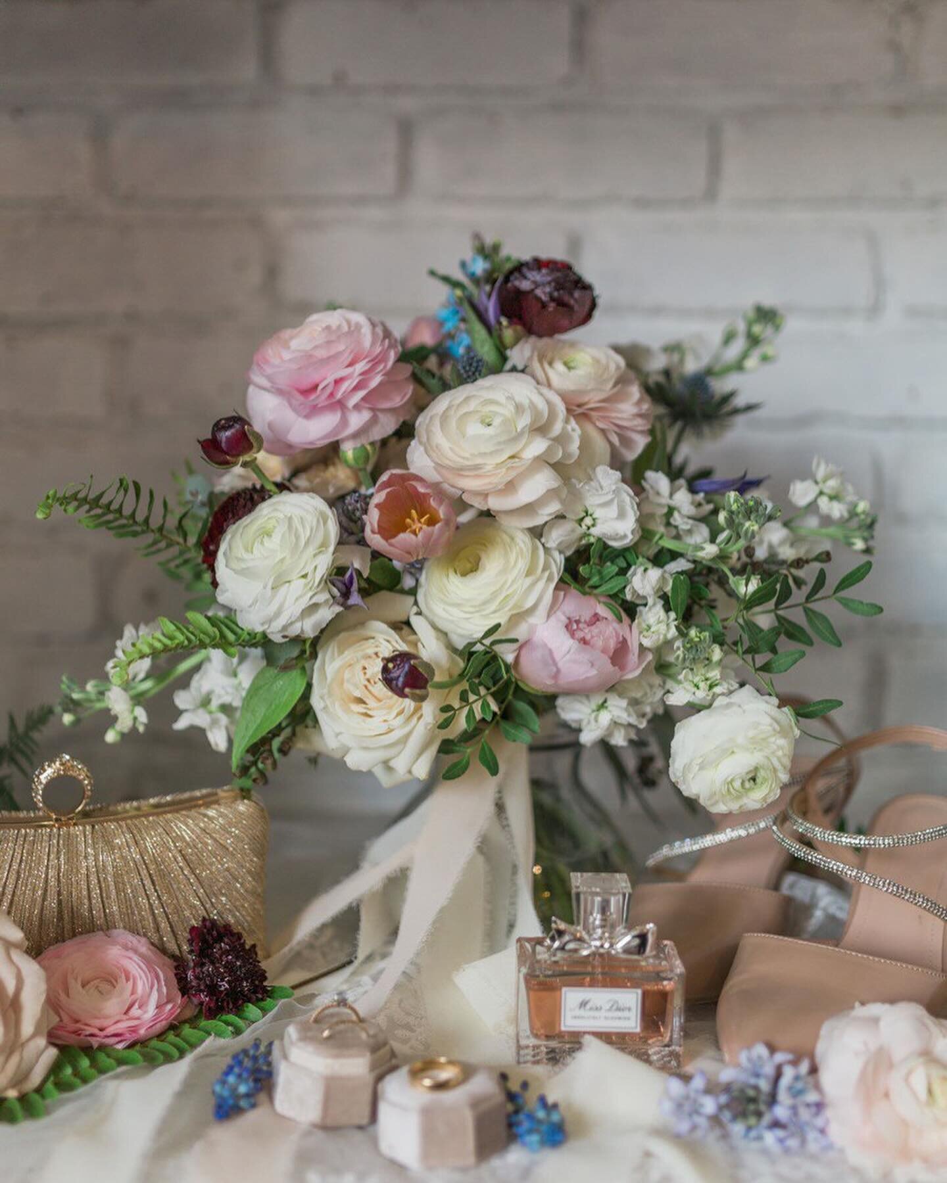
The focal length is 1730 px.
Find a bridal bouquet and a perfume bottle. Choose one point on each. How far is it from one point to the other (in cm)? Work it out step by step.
Bridal bouquet: pixel (482, 551), depth: about 84.2 cm
Perfume bottle: pixel (599, 982), depth: about 80.8 cm
Offset across the image: about 20.9 cm
Depth offset = 84.2 - 80.8 = 3.4 cm
Straight-line distance = sqrt(offset across the image^2 + depth offset^2) = sqrt(20.9^2 + 3.4^2) = 21.2 cm
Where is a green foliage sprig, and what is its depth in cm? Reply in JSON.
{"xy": [136, 522], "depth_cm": 85.7}
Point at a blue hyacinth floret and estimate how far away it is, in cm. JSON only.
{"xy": [753, 1103], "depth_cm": 75.7}
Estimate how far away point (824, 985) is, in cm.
83.5
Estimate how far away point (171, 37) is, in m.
1.103
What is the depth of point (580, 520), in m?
0.844
